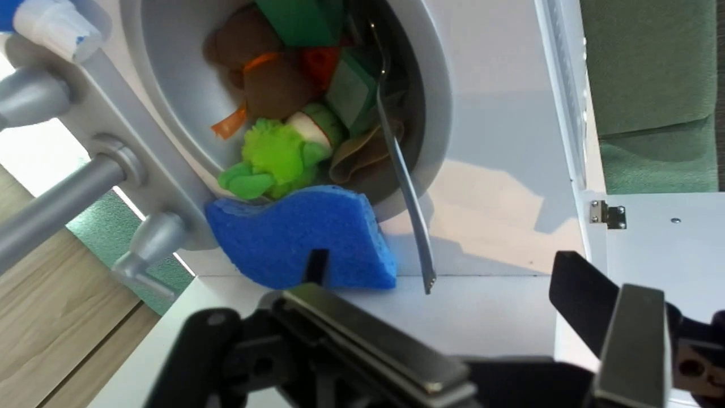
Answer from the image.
Operator: For this image, is pixel [110, 382] less than 19 cm away from the camera? Write 1 for yes and 0 for no.
Robot: 0
Operator: For this image, is pixel [26, 214] less than 40 cm away from the camera? Write 1 for yes and 0 for no.
Robot: 1
Operator: For this image, is pixel [379, 179] less than 50 cm away from the camera? Write 1 for yes and 0 for no.
Robot: 1
Operator: For this image, is pixel [477, 391] less than 4 cm away from the camera? Write 1 for yes and 0 for no.
Robot: 0
Operator: For this image, is pixel [144, 264] less than 60 cm away from the camera? Write 1 for yes and 0 for no.
Robot: 1
Operator: For this image, is pixel [331, 90] less than 9 cm away from the camera? Write 1 for yes and 0 for no.
Robot: 0
